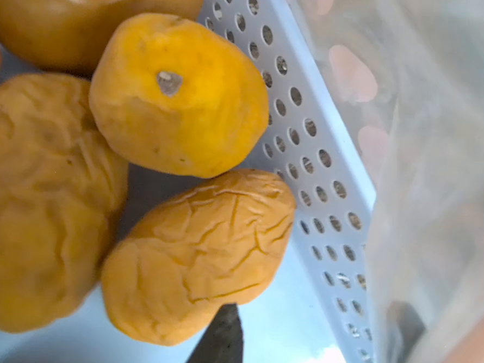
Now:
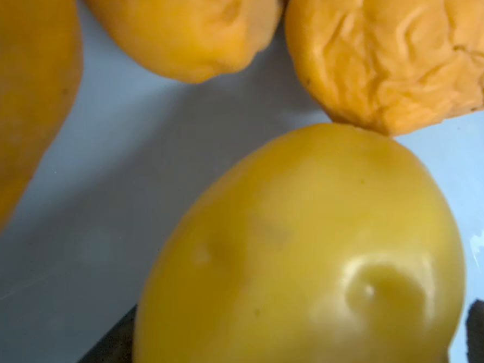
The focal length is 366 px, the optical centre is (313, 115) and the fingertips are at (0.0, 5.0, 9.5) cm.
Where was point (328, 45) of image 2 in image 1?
[122, 309]
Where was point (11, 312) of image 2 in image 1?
out of view
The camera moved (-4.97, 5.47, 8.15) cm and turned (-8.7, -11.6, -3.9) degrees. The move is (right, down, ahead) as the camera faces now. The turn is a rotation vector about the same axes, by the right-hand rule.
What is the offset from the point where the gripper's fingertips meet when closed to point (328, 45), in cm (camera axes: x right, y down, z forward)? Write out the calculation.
Same point in image 1: (122, 309)
Lens distortion: small, but non-square pixels can throw off triangulation
Depth ≈ 8.0 cm
Right of the camera = (x - centre x) · depth / focal length = (328 - 313) · 8.0 / 366 = 0.3 cm
Down from the camera = (y - centre y) · depth / focal length = (45 - 115) · 8.0 / 366 = -1.5 cm
Offset = (right, down, depth) - fingertips = (0.3, -1.5, 8.0) - (0.0, 5.0, 9.5) = (0.3, -6.5, -1.5) cm
Would closing now pinch that exact spot? no
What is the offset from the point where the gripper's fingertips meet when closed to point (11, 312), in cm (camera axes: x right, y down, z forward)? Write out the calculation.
Same point in image 1: out of view, so can't triangulate
Depth ≈ 9.1 cm
Right of the camera ≈ -7.5 cm
Down from the camera ≈ 4.6 cm
Offset = (right, down, depth) - fingertips = (-7.5, 4.6, 9.1) - (0.0, 5.0, 9.5) = (-7.5, -0.4, -0.4) cm
Would closing now pinch that exact spot? no
